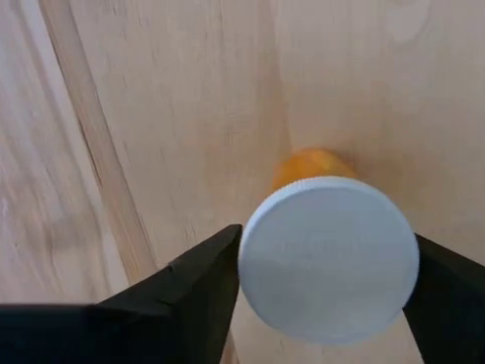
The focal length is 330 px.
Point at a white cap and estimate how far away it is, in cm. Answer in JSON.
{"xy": [330, 252], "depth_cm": 7.3}
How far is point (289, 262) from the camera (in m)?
0.074
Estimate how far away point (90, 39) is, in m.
0.126
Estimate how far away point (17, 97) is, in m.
0.132
